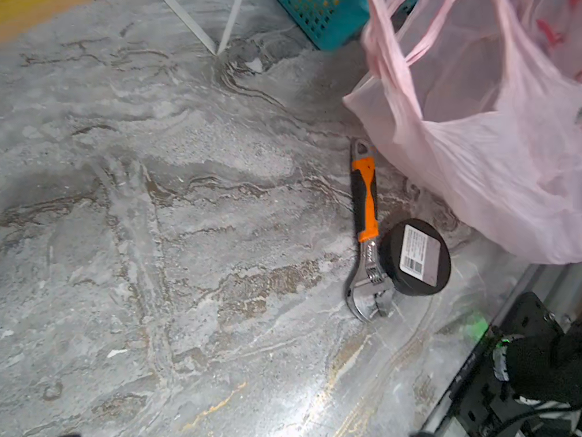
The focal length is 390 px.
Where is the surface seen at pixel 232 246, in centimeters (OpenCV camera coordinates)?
(-6.0, 2.5, 37.5)

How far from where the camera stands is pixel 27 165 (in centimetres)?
31.4

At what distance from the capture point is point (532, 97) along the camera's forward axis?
0.29 metres

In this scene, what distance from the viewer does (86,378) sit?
0.927ft

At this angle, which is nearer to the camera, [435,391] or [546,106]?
[546,106]

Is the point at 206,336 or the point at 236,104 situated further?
the point at 236,104

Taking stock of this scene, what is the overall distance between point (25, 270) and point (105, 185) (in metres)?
0.09

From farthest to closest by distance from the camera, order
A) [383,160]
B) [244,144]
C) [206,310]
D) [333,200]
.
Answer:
[383,160] → [333,200] → [244,144] → [206,310]

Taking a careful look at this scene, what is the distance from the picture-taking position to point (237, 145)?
0.41 m

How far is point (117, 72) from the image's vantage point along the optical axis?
14.99 inches

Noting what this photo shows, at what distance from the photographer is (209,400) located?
12.52 inches

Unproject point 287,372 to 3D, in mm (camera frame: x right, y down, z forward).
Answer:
(-5, 135, 357)

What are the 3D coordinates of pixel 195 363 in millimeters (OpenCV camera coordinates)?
(-85, 117, 323)

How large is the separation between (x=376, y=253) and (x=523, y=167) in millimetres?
166

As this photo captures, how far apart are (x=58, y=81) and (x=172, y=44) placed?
5.00 inches

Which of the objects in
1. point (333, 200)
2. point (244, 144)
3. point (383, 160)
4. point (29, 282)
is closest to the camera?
point (29, 282)

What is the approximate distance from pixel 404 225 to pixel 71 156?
350mm

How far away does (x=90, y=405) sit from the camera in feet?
0.91

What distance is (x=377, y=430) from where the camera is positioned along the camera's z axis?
37.9 cm

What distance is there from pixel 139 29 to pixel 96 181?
6.82 inches

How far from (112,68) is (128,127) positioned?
0.06 metres

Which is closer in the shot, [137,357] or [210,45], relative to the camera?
[137,357]

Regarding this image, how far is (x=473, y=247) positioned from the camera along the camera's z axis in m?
0.52
